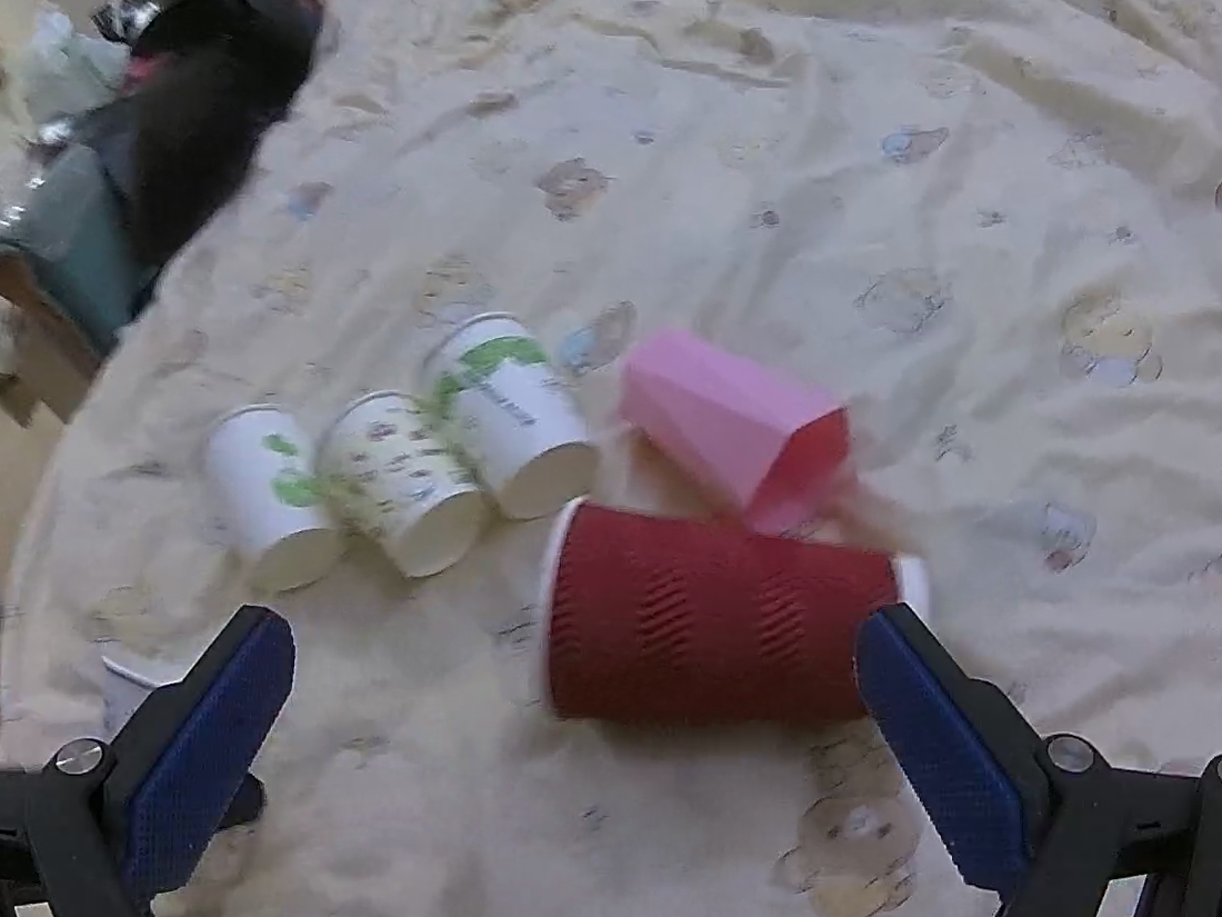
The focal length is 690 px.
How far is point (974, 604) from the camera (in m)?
0.232
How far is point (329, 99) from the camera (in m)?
0.779
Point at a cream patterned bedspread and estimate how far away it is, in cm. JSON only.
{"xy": [933, 179], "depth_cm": 38.4}
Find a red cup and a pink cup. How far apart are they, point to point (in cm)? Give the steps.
Red cup: at (713, 633), depth ≈ 20.9 cm
Pink cup: at (728, 434), depth ≈ 27.3 cm
Gap in the image plane ≈ 6.5 cm
Depth gap = 27.3 - 20.9 = 6.4 cm
Distance = sqrt(gap in the image plane^2 + depth gap^2) = sqrt(6.5^2 + 6.4^2) = 9.1 cm
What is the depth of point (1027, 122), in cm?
39.6
